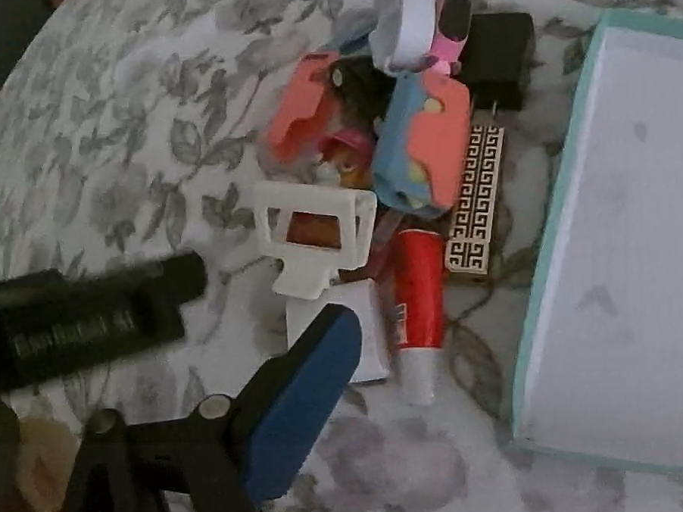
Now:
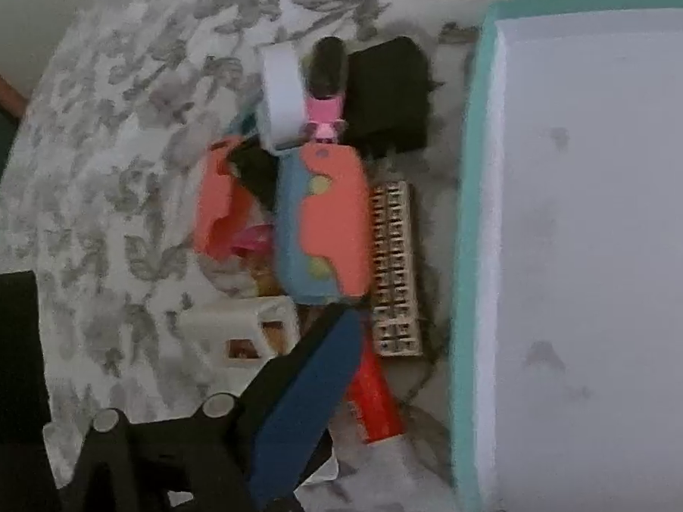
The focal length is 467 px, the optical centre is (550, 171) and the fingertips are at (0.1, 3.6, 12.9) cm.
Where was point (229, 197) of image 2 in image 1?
[318, 102]
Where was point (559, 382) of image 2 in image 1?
[608, 324]
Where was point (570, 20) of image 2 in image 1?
[663, 42]
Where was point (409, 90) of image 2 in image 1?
[518, 58]
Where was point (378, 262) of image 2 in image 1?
[466, 188]
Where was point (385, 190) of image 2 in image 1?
[483, 131]
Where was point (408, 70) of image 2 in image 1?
[522, 42]
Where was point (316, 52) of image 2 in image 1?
[447, 1]
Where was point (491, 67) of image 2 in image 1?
[596, 60]
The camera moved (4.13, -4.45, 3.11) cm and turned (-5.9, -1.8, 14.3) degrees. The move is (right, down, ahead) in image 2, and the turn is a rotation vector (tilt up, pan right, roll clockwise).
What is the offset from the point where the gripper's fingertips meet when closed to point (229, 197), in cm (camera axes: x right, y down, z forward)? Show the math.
In image 1: (318, 102)
Lens distortion: too large to triangulate
Depth ≈ 20.9 cm
Right of the camera ≈ -17.4 cm
Down from the camera ≈ 1.4 cm
From the fingertips = (right, down, depth) - fingertips = (-17.4, 1.4, 20.9) - (0.1, 3.6, 12.9) = (-17.5, -2.2, 8.0) cm
Between the fingers? no
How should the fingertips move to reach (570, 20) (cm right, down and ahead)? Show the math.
In image 1: (663, 42)
Lens distortion: small
Without the rotation = (663, 42) rotated by (5.9, 1.8, -14.3) degrees = (640, -39)
Parallax in x = 640 - 570 = 70 px
Pixels from centre = 640 - 550 = 90 px
Depth = (focal length × move right - pixels from centre × move ahead) / parallax = (467 × 4.13 - 90 × 3.11) / 70 = (1928.71 - 279.9) / 70 = 1648.81 / 70 = 23.6 cm
Right of the camera ≈ 1.1 cm
Down from the camera ≈ -7.9 cm
From the fingertips = (right, down, depth) - fingertips = (1.1, -7.9, 23.6) - (0.1, 3.6, 12.9) = (1.0, -11.5, 10.7) cm
Between the fingers? no
